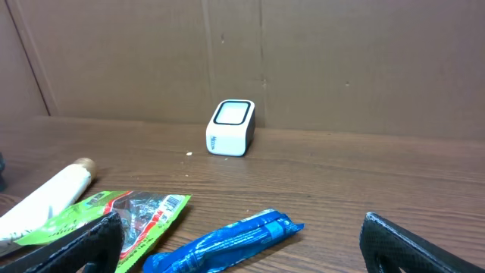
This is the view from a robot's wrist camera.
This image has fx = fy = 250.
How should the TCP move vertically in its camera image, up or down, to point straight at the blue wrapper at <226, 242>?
down
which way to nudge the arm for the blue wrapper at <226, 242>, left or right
left
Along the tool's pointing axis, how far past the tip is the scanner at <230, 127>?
40.9 centimeters
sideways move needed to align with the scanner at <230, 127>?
2.3 centimeters left
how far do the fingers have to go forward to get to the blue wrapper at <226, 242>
12.7 centimeters
